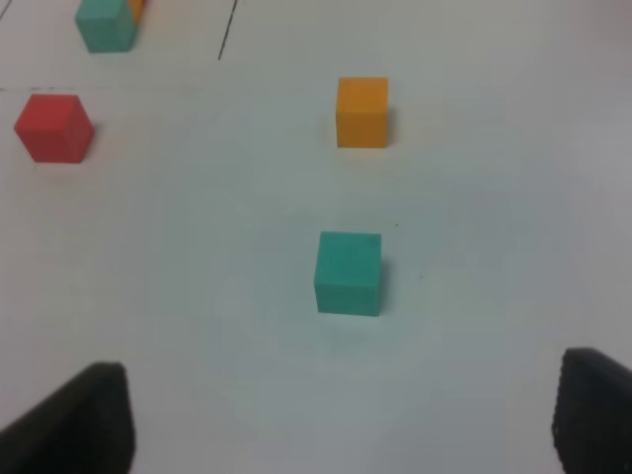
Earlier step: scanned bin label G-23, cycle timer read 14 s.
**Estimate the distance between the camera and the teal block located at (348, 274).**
36.9cm

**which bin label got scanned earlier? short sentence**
The scanned bin label was G-23.

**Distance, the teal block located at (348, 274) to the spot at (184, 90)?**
27.9cm

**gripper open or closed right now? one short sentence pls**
The gripper is open.

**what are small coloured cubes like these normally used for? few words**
toy building and stacking

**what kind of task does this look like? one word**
Pick-and-place

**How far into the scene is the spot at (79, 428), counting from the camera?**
9.7cm

